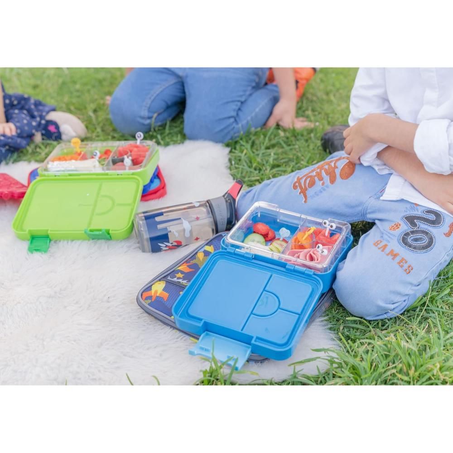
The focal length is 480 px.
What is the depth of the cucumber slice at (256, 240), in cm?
104.0
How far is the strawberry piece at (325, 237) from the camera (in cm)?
98.7
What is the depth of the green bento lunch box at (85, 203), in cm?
115.4
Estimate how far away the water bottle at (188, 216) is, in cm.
109.2
